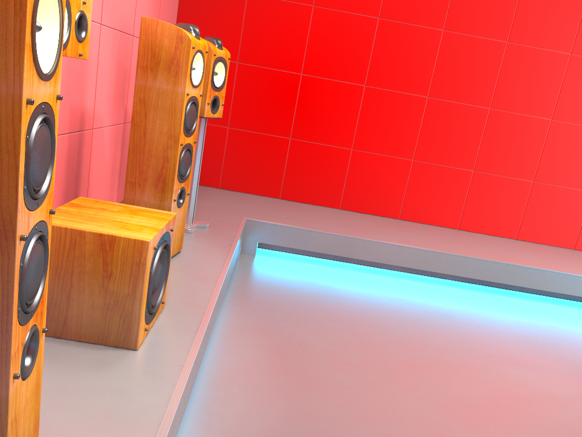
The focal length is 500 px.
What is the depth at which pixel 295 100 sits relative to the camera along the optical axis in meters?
3.94

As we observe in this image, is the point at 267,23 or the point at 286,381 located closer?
the point at 286,381

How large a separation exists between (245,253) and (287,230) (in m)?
0.33

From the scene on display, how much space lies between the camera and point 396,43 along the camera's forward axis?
3838 mm

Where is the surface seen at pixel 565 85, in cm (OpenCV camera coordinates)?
(213, -103, 391)

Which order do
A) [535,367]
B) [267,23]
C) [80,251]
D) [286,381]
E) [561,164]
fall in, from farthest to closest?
[561,164] → [267,23] → [535,367] → [286,381] → [80,251]

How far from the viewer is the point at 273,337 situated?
2337 millimetres

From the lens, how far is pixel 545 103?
3.94 metres

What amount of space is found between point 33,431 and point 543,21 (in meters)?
4.15

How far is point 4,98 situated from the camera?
0.73m

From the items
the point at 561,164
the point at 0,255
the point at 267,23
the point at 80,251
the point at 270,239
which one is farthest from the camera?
the point at 561,164

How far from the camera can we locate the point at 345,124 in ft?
13.1

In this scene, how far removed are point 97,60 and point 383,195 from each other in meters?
2.45

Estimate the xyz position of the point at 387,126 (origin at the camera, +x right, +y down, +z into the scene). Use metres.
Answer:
(0.77, -0.73, 3.99)

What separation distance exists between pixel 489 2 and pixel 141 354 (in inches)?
141

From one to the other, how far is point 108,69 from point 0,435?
2117mm

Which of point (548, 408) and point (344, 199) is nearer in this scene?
point (548, 408)

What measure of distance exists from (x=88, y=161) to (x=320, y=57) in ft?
6.75

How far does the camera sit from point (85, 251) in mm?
1481

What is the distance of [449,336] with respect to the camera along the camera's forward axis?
2696 millimetres

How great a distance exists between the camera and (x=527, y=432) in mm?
1944

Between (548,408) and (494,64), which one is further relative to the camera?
(494,64)

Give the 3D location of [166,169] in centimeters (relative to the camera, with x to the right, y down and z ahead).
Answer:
(-54, -21, 220)
